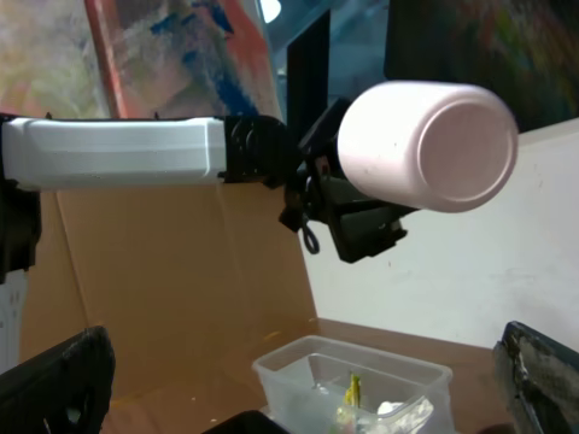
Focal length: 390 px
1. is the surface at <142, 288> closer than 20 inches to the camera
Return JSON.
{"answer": false}
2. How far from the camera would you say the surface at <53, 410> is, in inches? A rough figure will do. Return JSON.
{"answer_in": 3}
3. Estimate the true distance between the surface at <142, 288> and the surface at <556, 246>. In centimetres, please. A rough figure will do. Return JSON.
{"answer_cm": 89}
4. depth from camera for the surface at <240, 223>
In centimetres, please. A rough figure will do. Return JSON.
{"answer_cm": 114}
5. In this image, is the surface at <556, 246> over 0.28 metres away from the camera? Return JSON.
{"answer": true}
